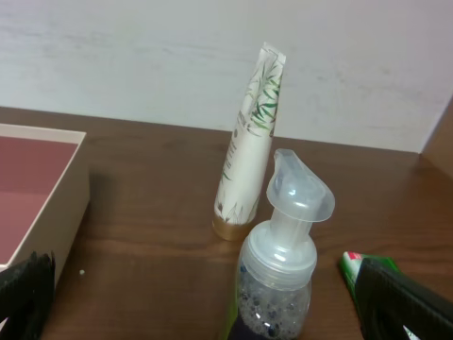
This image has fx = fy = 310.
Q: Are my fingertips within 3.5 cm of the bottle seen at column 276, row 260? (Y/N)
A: N
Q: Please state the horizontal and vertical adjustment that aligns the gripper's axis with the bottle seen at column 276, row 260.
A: 3.9 cm right, 4.3 cm down
